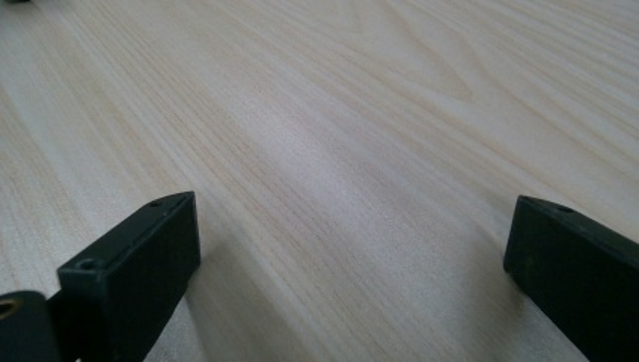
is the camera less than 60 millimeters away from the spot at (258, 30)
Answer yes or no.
No

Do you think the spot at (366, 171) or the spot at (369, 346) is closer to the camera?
The spot at (369, 346)

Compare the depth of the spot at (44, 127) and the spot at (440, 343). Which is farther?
The spot at (44, 127)

